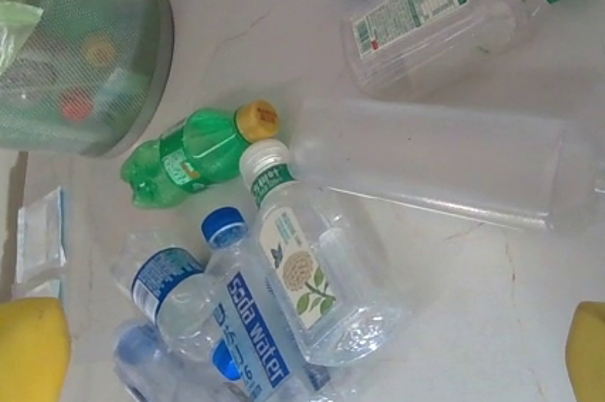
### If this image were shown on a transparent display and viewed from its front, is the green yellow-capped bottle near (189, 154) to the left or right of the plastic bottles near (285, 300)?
left

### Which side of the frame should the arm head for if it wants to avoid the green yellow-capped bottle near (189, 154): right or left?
right

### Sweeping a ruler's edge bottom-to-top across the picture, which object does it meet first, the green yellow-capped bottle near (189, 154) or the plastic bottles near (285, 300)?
the plastic bottles

